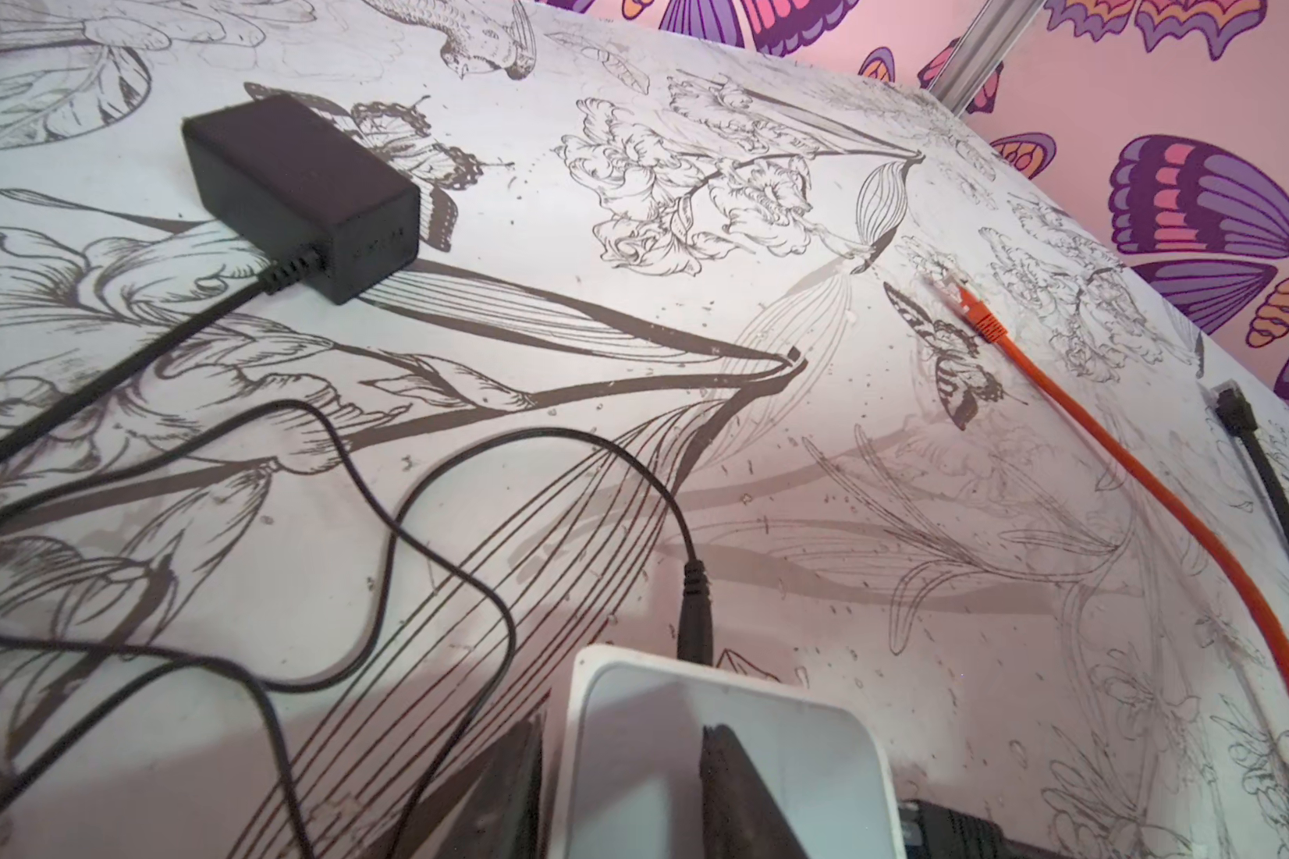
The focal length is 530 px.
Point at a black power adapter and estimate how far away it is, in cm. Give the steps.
Pixel: (301, 189)
Edges: (258, 248), (341, 131)
Span in pixels = √((341 - 258)² + (248 - 131)²) = 143 px
True span ≈ 3.9 cm
Depth = focal length · true span / span in pixels = 530 · 3.9 / 143 = 14.5 cm
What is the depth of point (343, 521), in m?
0.12
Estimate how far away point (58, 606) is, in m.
0.10
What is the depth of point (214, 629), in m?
0.10
